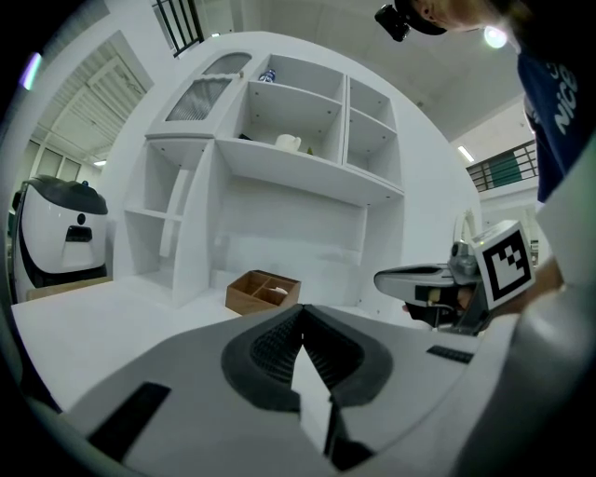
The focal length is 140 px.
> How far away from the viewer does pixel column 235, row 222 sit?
approximately 60.8 centimetres
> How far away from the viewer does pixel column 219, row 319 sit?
approximately 32.2 centimetres
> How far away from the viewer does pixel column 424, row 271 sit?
approximately 15.9 centimetres
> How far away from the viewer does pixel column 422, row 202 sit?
approximately 71.0 centimetres
